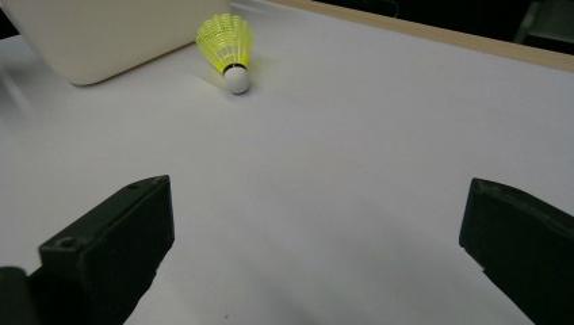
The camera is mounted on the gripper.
Question: From the camera, how far is the surface at column 278, row 283 (centimeters)?
Answer: ~16.4 centimetres

Question: From the camera, how far is the surface at column 110, row 19 (centimeters)?
Answer: ~32.1 centimetres

Question: From the camera, how far is the surface at column 401, row 136 (centimeters)?
Answer: ~24.0 centimetres

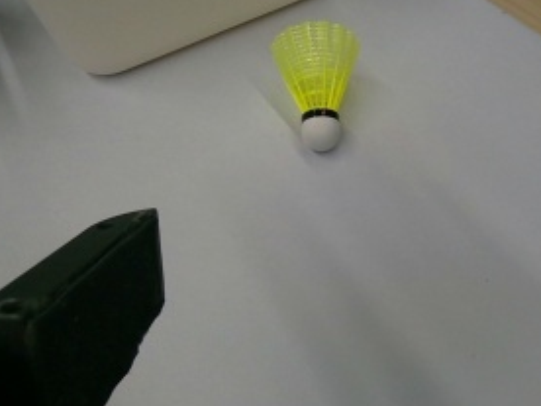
Question: From the camera, how far is the surface at column 169, row 114 (centimeters)?
Answer: ~33.2 centimetres

Question: From the camera, how far is the surface at column 204, row 248 (centimeters)?
Answer: ~26.9 centimetres

Question: From the camera, how far is the surface at column 0, row 104 (centimeters)?
Answer: ~35.7 centimetres

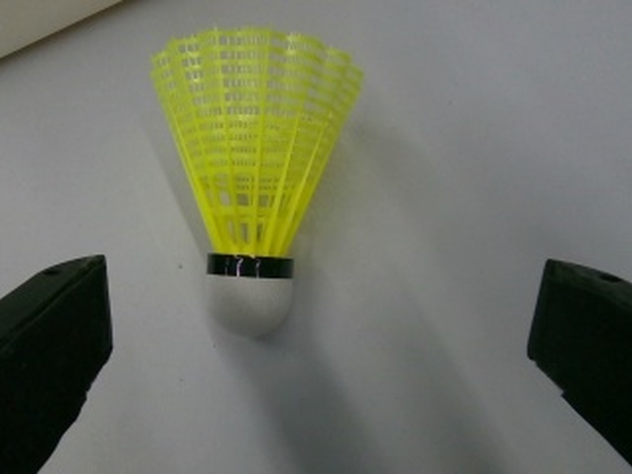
Question: From the camera, how far is the surface at column 332, row 417 (centimeters)?
Answer: ~12.9 centimetres

Question: From the camera, how far is the surface at column 619, row 437 (centimeters)?
Answer: ~7.8 centimetres

Question: From the camera, how far is the surface at column 267, row 307 (centimeters)?
Answer: ~12.1 centimetres

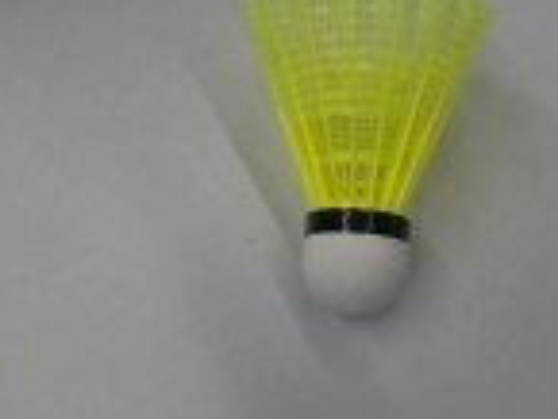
Question: From the camera, how far is the surface at column 336, row 294 (centimeters)?
Answer: ~20.4 centimetres

Question: From the camera, how far is the surface at column 405, row 109 (centimeters)?
Answer: ~20.1 centimetres

Question: From the camera, how far is the surface at column 556, row 113 (centimeters)?
Answer: ~24.3 centimetres

